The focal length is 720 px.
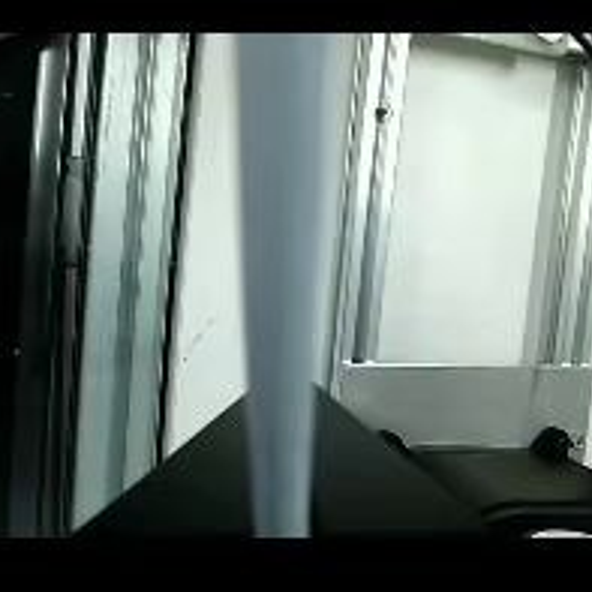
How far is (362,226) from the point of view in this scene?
0.347 meters

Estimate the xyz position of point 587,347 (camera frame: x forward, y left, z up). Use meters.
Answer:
(0.410, -0.163, -0.029)

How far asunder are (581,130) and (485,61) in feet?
0.224

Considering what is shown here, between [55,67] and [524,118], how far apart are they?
0.775ft

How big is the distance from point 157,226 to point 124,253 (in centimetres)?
1.9

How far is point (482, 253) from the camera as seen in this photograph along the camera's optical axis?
385 mm

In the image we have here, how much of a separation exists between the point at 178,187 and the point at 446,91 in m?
0.145

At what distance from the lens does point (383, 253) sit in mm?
351

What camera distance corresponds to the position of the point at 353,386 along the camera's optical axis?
0.359 meters

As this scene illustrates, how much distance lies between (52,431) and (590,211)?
0.989 feet

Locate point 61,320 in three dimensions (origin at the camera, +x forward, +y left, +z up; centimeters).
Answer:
(31.6, 10.4, -1.1)

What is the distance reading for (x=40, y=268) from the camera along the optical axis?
1.019 feet

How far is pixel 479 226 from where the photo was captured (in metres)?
0.382

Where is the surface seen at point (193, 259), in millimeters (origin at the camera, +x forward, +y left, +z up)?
(332, 47, 17)

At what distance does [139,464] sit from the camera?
1.104ft

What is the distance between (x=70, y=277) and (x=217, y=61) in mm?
118

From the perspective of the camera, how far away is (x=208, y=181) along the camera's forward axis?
33.0cm

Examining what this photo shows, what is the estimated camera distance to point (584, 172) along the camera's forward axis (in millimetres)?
397
